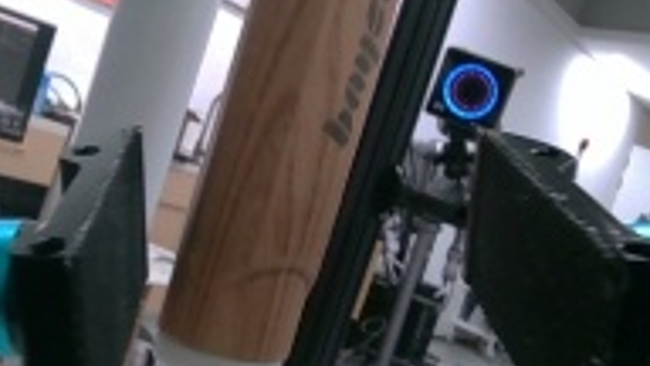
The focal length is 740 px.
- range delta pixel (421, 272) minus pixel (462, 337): -1.52 metres
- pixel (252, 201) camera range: 0.13 metres
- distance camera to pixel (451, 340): 5.18 metres
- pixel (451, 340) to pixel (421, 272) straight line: 1.61 metres
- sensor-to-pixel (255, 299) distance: 0.13 metres
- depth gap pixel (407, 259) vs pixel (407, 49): 2.17 metres
